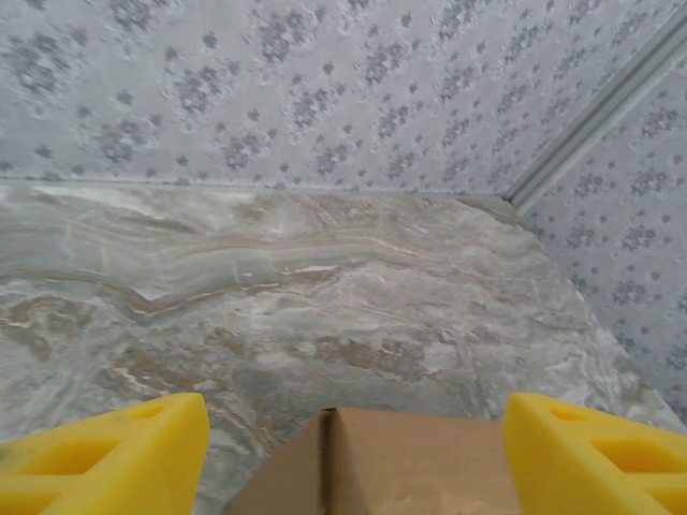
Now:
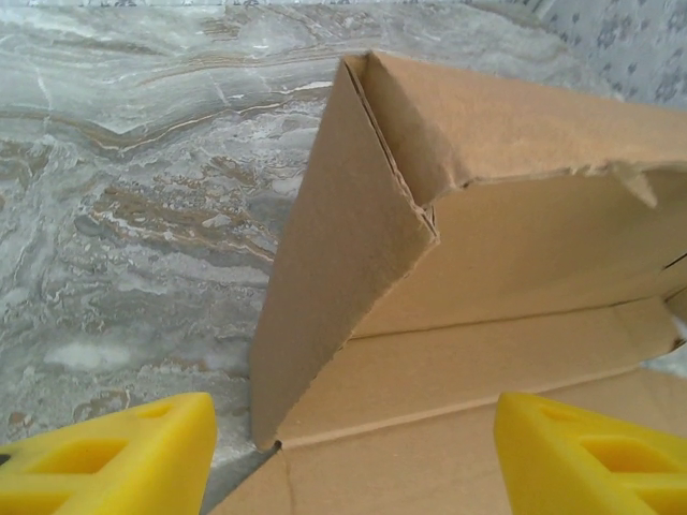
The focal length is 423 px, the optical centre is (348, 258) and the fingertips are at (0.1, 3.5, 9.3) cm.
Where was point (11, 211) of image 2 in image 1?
[53, 361]
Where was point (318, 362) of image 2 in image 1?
out of view
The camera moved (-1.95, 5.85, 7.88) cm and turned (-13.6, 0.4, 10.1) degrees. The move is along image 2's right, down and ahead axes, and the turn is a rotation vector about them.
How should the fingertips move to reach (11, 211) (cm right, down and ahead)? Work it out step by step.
Same point in image 1: (53, 361)
Lens distortion: small
Without the rotation = (53, 361) rotated by (13.6, -0.4, -10.1) degrees = (74, 307)
Disparity in y = 307 - 211 = 96 px
Pixels from centre = 307 - 258 = 49 px
Depth = (focal length * move down - pixels from centre * move ahead) / disparity = (423 * 5.85 - 49 * 7.88) / 96 = (2474.55 - 386.12) / 96 = 2088.43 / 96 = 21.8 cm
Right of the camera: about -17.7 cm
Down from the camera: about -2.4 cm
From the fingertips = (right, down, depth) - fingertips = (-17.7, -2.4, 21.8) - (0.1, 3.5, 9.3) = (-17.8, -5.9, 12.5) cm
Between the fingers? no
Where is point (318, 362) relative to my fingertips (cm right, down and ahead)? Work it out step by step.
Same point in image 1: out of view, so can't triangulate
Depth by eye: about 11.9 cm
Right of the camera = (x - centre x) * depth / focal length = (318 - 348) * 11.9 / 423 = -0.8 cm
Down from the camera = (y - centre y) * depth / focal length = (362 - 258) * 11.9 / 423 = 2.9 cm
From the fingertips = (right, down, depth) - fingertips = (-0.8, 2.9, 11.9) - (0.1, 3.5, 9.3) = (-0.9, -0.6, 2.6) cm
Between the fingers? no
